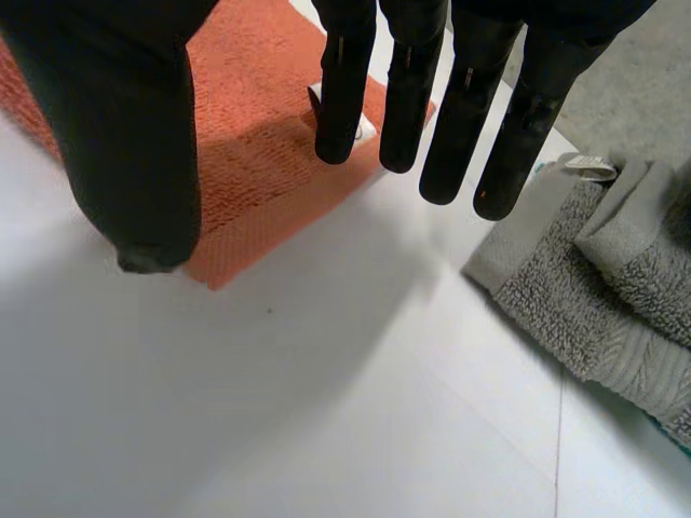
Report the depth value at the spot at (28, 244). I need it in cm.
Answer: about 11 cm
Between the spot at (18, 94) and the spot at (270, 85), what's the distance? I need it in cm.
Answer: about 11 cm
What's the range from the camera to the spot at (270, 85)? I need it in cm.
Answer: about 21 cm
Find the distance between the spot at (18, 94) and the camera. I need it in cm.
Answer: about 13 cm
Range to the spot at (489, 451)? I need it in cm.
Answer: about 15 cm
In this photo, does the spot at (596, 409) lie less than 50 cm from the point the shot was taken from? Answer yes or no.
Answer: yes
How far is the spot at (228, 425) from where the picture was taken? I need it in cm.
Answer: about 11 cm
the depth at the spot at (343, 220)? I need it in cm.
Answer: about 18 cm
